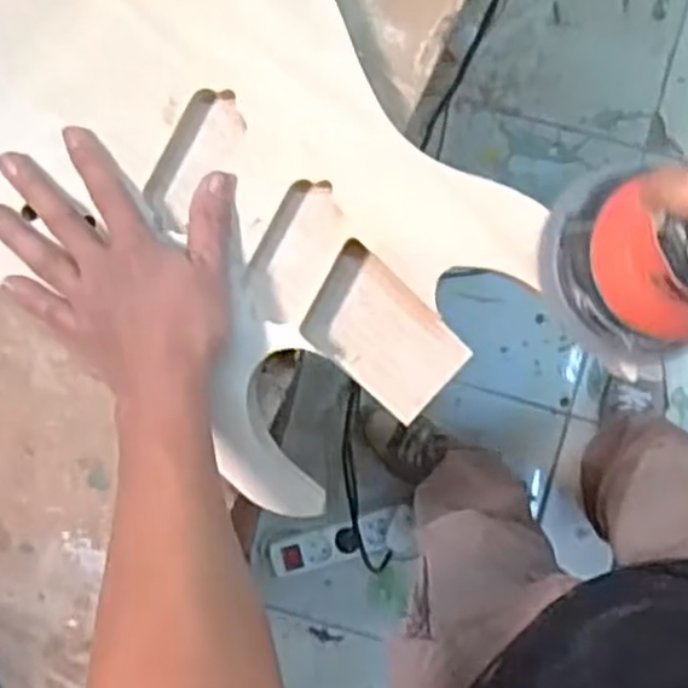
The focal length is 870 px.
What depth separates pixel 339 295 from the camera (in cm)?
56.4

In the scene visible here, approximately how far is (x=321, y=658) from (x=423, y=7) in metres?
1.008

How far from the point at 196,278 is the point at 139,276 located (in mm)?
33

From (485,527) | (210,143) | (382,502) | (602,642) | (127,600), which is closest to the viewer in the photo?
(127,600)

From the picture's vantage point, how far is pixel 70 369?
59.3cm

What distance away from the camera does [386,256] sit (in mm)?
537

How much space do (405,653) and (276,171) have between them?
1.125ft

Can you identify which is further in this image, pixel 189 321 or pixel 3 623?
pixel 3 623

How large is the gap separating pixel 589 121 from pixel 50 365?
3.068 feet

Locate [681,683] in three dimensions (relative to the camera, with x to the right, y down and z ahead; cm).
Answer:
(15.1, 15.1, 39.6)

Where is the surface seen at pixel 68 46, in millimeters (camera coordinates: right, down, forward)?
(-170, -183, 532)

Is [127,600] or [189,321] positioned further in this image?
[189,321]

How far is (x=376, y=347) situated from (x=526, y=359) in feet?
2.451

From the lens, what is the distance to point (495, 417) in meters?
1.300

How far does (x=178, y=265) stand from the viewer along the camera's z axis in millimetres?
496

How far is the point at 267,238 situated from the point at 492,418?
822 millimetres

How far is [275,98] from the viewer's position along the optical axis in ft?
1.738

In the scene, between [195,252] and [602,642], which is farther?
[195,252]

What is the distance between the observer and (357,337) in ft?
1.869

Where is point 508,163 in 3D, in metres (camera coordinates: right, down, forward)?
(0.242, -0.266, 1.279)

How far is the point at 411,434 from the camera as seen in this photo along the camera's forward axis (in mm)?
1234

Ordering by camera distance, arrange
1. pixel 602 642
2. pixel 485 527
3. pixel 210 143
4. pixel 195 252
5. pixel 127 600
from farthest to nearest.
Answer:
1. pixel 485 527
2. pixel 210 143
3. pixel 195 252
4. pixel 602 642
5. pixel 127 600

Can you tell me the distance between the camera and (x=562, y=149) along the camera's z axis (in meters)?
1.267
